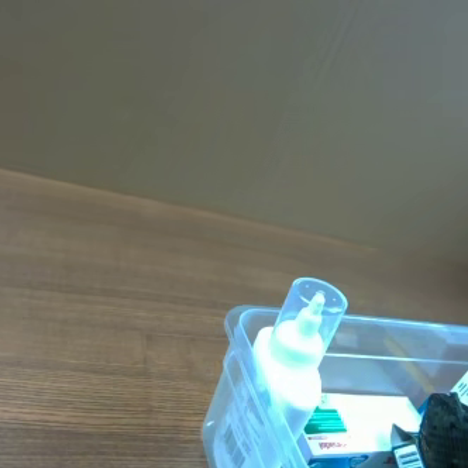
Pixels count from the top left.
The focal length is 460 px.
Input: tcp to the container at x=392, y=357 along the approach axis, how far
Output: 20.3 cm.
Input: Measure the gap from the fingertips to the white box at x=346, y=439.
Output: 24.9 cm.
Input: gripper to the container at x=392, y=357: go left or go right?
Output: Right.
